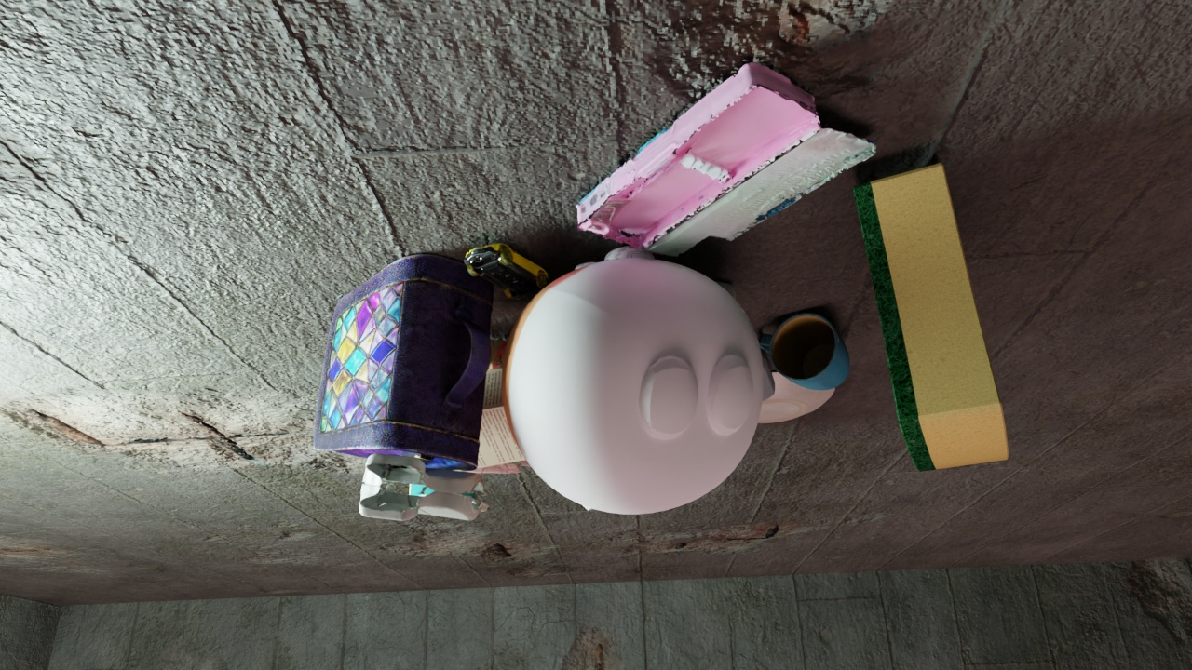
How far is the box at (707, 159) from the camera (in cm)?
74.7
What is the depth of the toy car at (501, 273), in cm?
87.8
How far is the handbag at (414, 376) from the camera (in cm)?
91.0
